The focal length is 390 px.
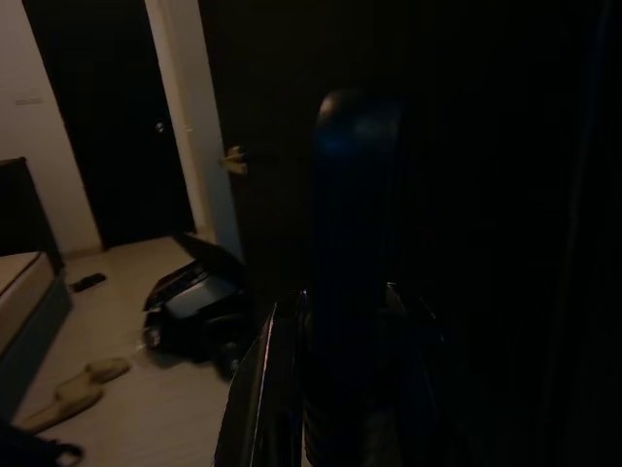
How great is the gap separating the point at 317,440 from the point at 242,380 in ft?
0.10

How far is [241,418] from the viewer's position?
6.4cm

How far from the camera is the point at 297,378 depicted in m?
0.07

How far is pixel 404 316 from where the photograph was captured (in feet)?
0.24

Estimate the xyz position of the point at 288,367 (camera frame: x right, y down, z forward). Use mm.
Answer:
(-4, 24, 67)

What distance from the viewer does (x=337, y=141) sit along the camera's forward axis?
0.213ft

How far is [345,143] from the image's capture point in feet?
0.21

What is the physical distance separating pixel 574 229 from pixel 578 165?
7.4 cm

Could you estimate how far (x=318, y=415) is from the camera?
8.1 cm

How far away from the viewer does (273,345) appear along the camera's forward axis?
0.07 m

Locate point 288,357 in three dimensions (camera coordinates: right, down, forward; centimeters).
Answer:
(-0.4, 2.3, 6.9)

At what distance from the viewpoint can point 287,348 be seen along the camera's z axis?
0.07 metres

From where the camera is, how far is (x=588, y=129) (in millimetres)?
411

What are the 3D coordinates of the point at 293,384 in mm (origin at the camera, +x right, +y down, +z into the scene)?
(-3, 27, 66)

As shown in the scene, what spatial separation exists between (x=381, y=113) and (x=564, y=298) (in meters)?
0.53
